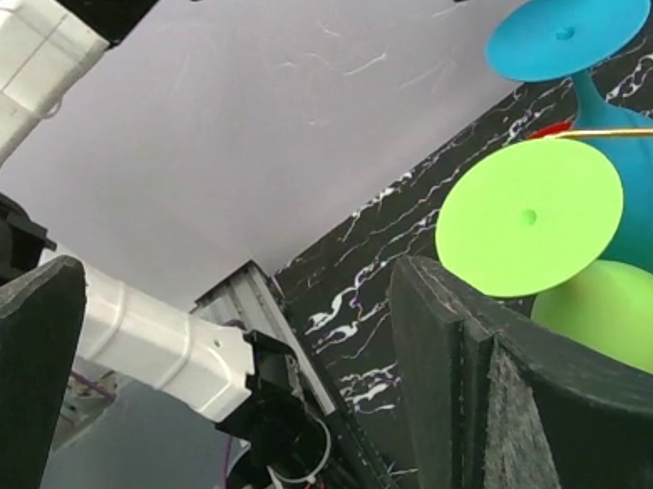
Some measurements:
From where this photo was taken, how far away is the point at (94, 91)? That's 69.3 cm.
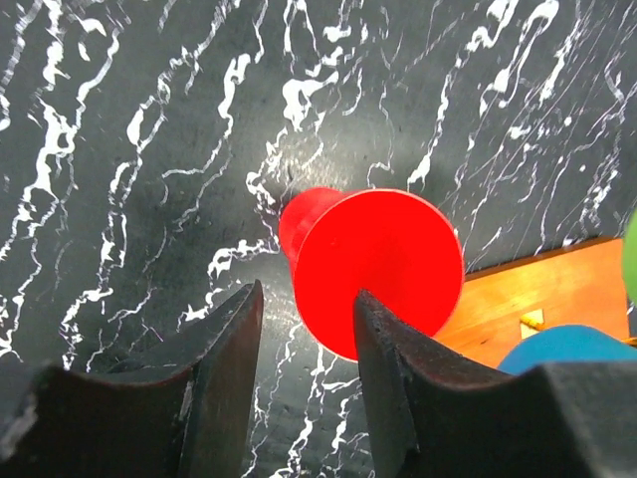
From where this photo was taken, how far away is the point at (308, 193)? That's 31.1 cm.
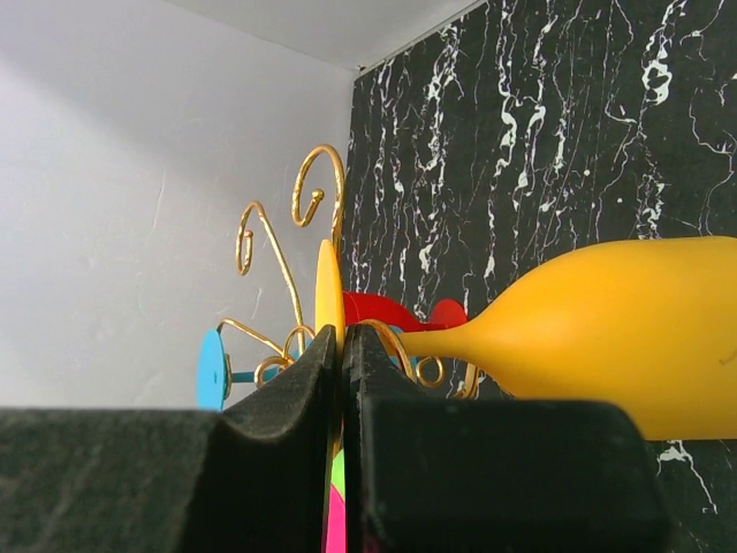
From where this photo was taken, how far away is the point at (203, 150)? That's 75.8 cm.
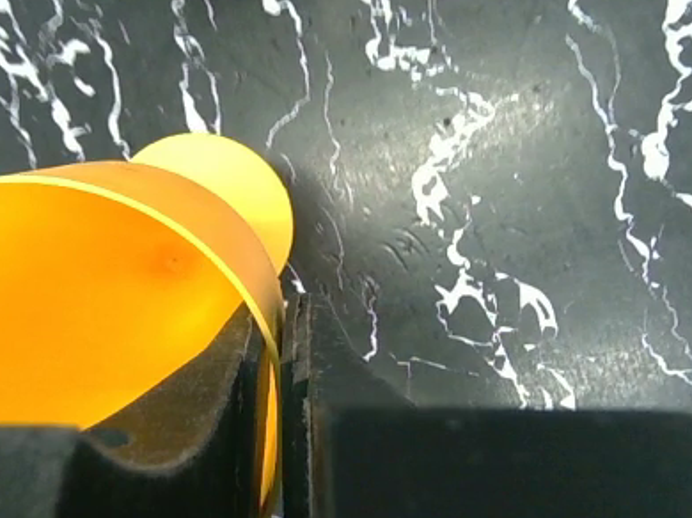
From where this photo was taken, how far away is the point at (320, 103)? That's 34.4 cm.
